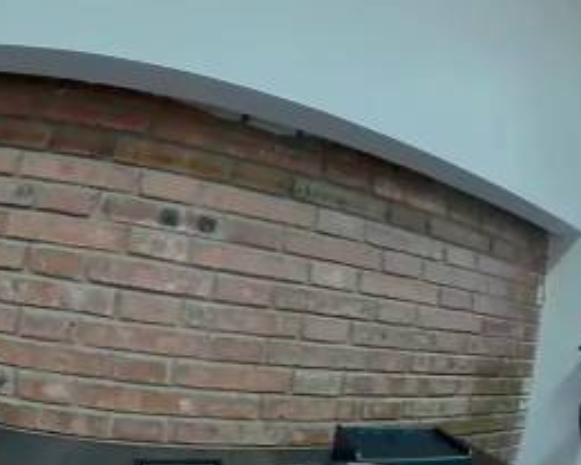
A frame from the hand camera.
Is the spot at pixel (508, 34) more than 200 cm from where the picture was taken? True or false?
false
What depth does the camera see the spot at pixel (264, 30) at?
about 60.3 cm
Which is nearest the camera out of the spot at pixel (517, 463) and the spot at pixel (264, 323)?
the spot at pixel (264, 323)
